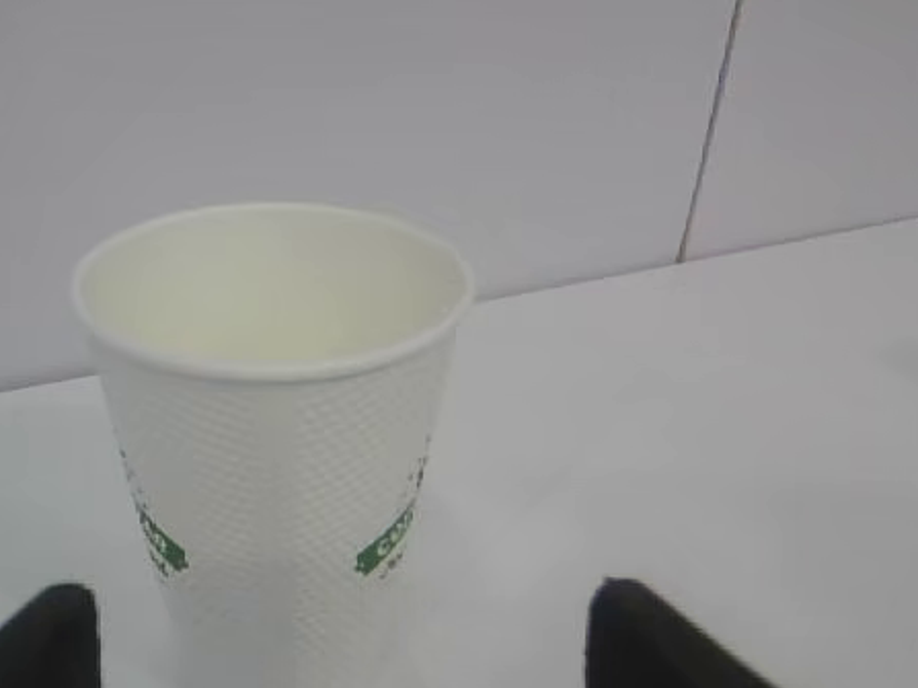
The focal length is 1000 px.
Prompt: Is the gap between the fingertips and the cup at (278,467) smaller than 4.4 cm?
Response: No

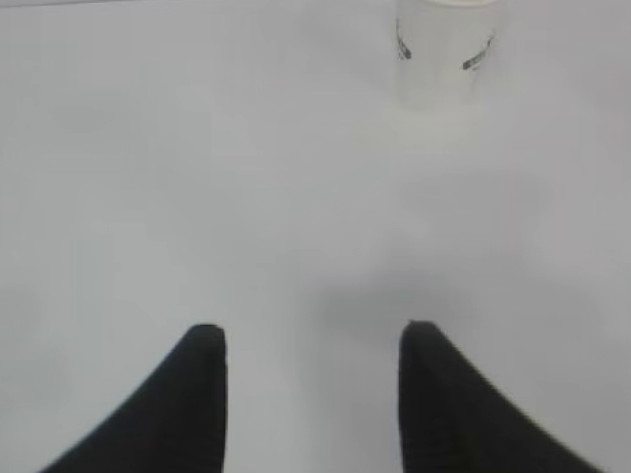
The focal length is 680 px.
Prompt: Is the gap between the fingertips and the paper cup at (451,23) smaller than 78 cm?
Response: Yes

